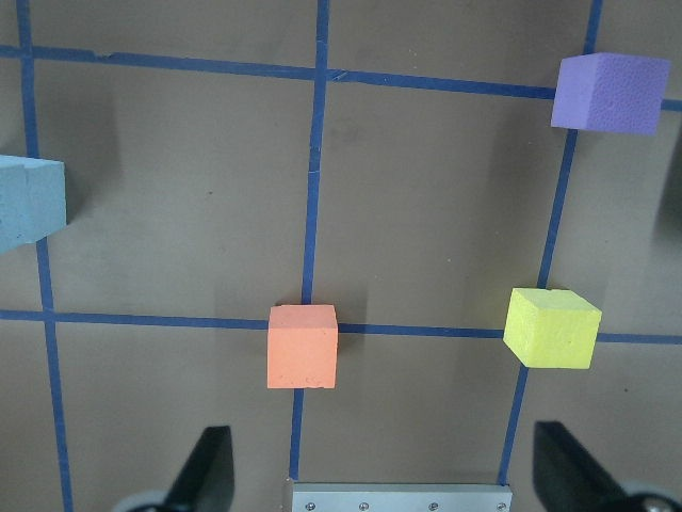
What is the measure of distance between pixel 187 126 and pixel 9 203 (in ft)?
0.49

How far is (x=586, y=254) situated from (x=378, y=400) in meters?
0.26

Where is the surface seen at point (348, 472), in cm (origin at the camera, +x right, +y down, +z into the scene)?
(0.2, 24.5, 55.1)

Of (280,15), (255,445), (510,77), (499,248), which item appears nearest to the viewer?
(280,15)

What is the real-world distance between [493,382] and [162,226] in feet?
1.23

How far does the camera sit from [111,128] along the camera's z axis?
428mm

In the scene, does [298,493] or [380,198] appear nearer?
[380,198]

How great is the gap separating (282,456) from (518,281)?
313mm

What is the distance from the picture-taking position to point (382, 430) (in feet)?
1.76

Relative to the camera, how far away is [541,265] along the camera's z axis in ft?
1.63

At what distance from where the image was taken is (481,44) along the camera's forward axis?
43.1cm

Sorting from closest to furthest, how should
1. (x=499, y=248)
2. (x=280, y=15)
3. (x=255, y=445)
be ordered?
(x=280, y=15) < (x=499, y=248) < (x=255, y=445)

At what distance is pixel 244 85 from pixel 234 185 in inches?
3.42

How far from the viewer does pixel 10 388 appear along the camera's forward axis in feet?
1.61

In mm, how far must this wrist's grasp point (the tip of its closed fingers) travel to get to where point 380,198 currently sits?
324

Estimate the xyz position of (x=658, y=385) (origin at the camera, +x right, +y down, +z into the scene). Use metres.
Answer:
(0.348, 0.149, 0.549)

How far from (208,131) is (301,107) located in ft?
0.28

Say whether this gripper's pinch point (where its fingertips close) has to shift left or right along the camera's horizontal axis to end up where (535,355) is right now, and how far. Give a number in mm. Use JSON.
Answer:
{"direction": "right", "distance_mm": 164}

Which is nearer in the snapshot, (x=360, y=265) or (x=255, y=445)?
(x=360, y=265)

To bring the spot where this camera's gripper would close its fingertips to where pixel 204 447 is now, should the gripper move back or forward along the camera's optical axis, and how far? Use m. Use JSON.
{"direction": "back", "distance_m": 0.030}

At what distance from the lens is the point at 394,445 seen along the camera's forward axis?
54.5cm

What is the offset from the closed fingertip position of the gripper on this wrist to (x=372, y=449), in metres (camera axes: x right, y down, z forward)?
(0.017, 0.158, 0.385)

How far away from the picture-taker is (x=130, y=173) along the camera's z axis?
440mm

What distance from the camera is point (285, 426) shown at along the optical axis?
1.729ft

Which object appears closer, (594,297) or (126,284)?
(126,284)

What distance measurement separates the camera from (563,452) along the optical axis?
4.95 inches

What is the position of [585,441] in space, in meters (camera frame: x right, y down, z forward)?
(0.273, 0.216, 0.563)
